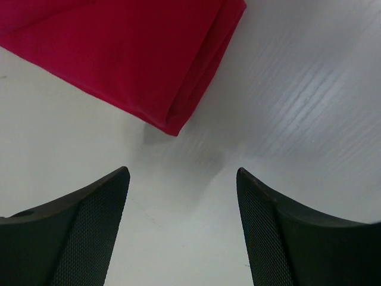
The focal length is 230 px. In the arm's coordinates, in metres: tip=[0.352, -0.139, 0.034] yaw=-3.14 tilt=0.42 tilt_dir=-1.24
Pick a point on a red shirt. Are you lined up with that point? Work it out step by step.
Red shirt: at (137, 59)
Going straight down, the gripper lands at: (186, 154)
Offset right in the picture ≈ -0.025 m
Offset up in the picture ≈ 0.066 m
Picture right, in the arm's axes = (cos(yaw), sin(yaw)) = (cos(-3.14), sin(-3.14)) = (-1.000, -0.002)
Picture up, in the arm's axes = (-sin(yaw), cos(yaw)) = (0.002, -1.000)
Move = offset right * picture right + offset up * picture up = -0.025 * (-1.000, -0.002) + 0.066 * (0.002, -1.000) = (0.025, -0.066) m
New position = tip + move = (0.352, -0.139) + (0.025, -0.066) = (0.377, -0.205) m
Distance to move = sqrt(0.025^2 + (-0.066)^2) = 0.071 m
Lined up (within 0.02 m)? 0.071 >= 0.02, so no
